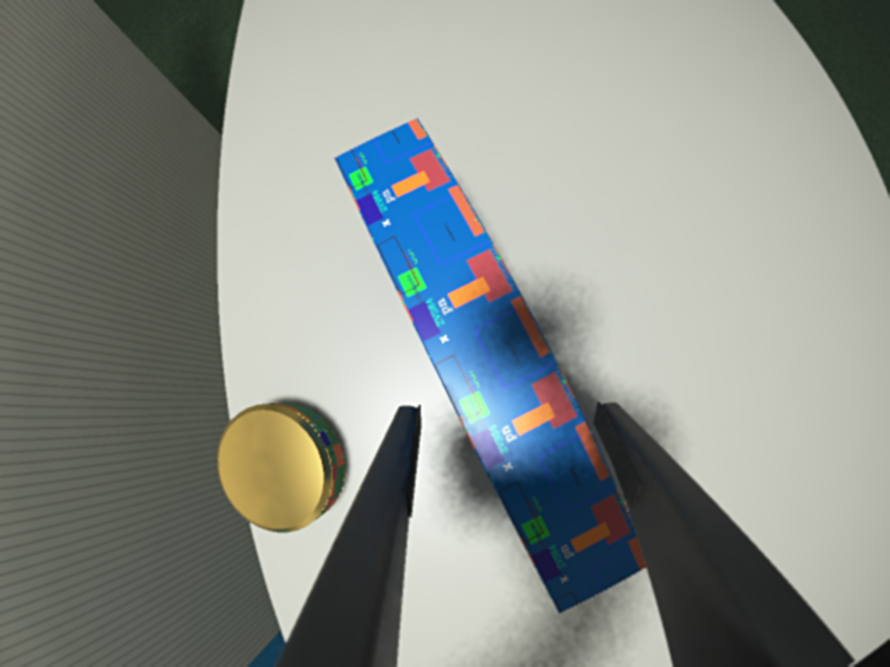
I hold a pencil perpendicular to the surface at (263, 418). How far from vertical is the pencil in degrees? 0 deg
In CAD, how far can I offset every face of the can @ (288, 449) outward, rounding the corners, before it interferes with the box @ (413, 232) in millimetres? 85 mm
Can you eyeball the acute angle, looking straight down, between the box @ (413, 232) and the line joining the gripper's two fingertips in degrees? 64 deg
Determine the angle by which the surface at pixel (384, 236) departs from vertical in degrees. 90 deg
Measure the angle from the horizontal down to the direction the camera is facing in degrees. 81 deg
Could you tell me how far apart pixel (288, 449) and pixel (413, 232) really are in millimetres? 153 mm
